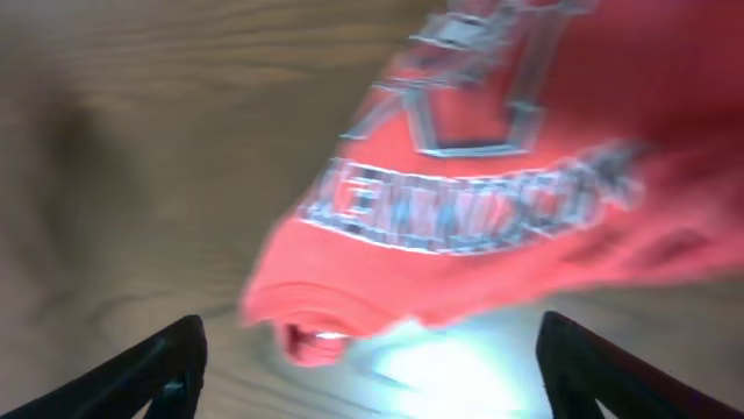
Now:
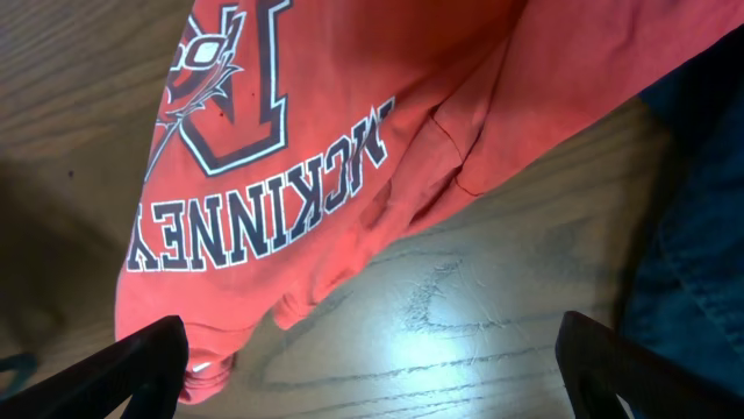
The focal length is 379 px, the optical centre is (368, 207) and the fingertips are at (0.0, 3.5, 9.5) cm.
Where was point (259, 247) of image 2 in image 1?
[455, 244]
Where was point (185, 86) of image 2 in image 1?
[429, 59]
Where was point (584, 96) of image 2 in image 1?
out of view
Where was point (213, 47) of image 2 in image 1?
[474, 30]
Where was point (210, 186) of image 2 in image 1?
[427, 167]
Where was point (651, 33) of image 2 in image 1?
out of view
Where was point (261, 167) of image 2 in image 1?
[488, 164]
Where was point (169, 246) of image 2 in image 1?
[358, 210]
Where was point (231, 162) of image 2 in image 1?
[457, 150]
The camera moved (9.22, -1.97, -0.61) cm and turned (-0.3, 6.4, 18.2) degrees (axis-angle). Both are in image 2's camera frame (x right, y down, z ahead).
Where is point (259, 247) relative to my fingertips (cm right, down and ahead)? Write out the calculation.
Same point in image 1: (455, 244)
Lens distortion: small
With the camera's turn undone = (455, 244) rotated by (0.3, -6.4, -18.2) degrees = (419, 219)
Shift in x = 419 − 259 = 160 px
Pixels from centre = 419 − 368 = 51 px
Depth = (focal length × move right − pixels from centre × move ahead) ÷ shift = (379 × 9.22 − 51 × (-0.61)) ÷ 160 = (3494.38 − (-31.11)) ÷ 160 = 3525.49 ÷ 160 = 22.0 cm
Right of the camera = (x − centre x) × depth ÷ focal length = (259 − 368) × 22.0 ÷ 379 = -6.3 cm
Down from the camera = (y − centre y) × depth ÷ focal length = (247 − 207) × 22.0 ÷ 379 = 2.3 cm
From the fingertips = (right, down, depth) − fingertips = (-6.3, 2.3, 22.0) − (0.0, 3.5, 9.5) = (-6.3, -1.2, 12.5) cm
Is that point where the fingertips would close? no
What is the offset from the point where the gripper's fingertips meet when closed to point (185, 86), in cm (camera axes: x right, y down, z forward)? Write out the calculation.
Same point in image 1: (429, 59)
Lens distortion: small
With the camera's turn undone = (429, 59) rotated by (0.3, -6.4, -18.2) degrees = (338, 52)
Shift in x = 338 − 185 = 153 px
Pixels from centre = 338 − 368 = -30 px
Depth = (focal length × move right − pixels from centre × move ahead) ÷ shift = (379 × 9.22 − (-30) × (-0.61)) ÷ 153 = (3494.38 − 18.3) ÷ 153 = 3476.08 ÷ 153 = 22.7 cm
Right of the camera = (x − centre x) × depth ÷ focal length = (185 − 368) × 22.7 ÷ 379 = -11.0 cm
Down from the camera = (y − centre y) × depth ÷ focal length = (86 − 207) × 22.7 ÷ 379 = -7.2 cm
From the fingertips = (right, down, depth) − fingertips = (-11.0, -7.2, 22.7) − (0.0, 3.5, 9.5) = (-11.0, -10.7, 13.2) cm
Is that point where the fingertips would close? no
